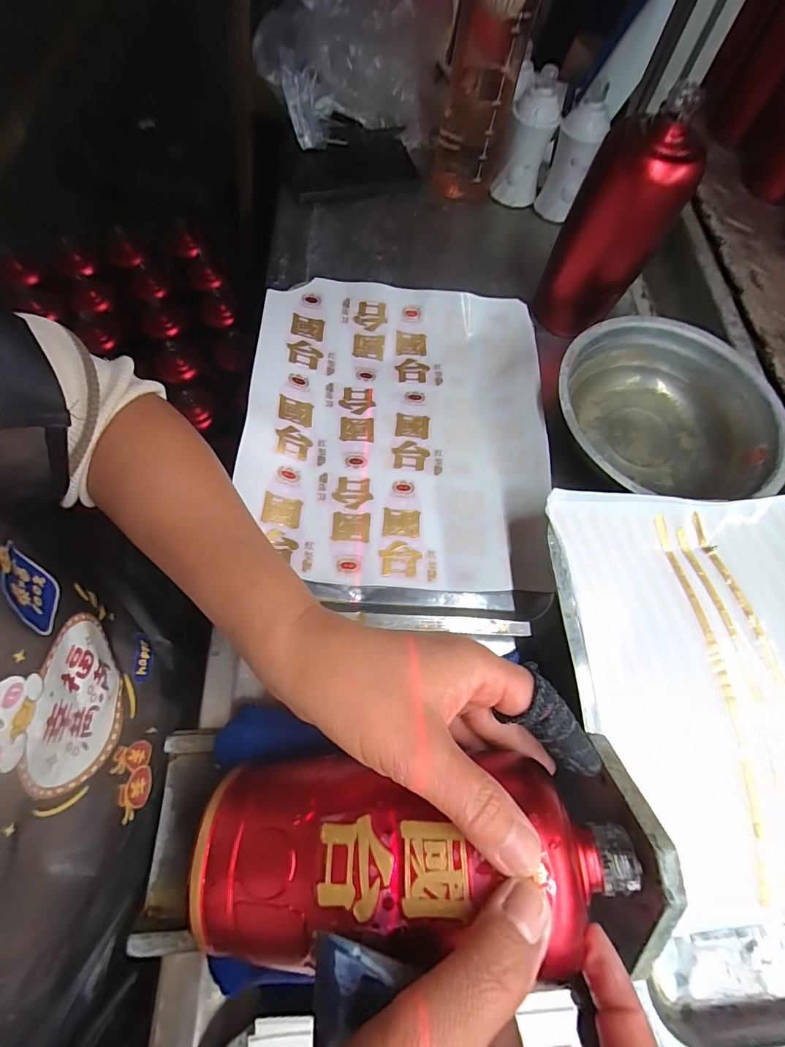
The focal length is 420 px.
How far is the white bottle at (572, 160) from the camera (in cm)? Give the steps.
Opposite edges: (607, 80), (540, 217)
True size: about 17.7 cm
Size in pixels = sqrt((607 - 540)^2 + (217 - 80)^2) = 153 px
Distance = focal length * true size / size in pixels = 420 * 17.7 / 153 = 48.6 cm
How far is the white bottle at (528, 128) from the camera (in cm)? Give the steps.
Opposite edges: (551, 64), (510, 208)
True size: about 17.5 cm
Size in pixels = sqrt((551 - 510)^2 + (208 - 64)^2) = 150 px
Distance = focal length * true size / size in pixels = 420 * 17.5 / 150 = 49.0 cm
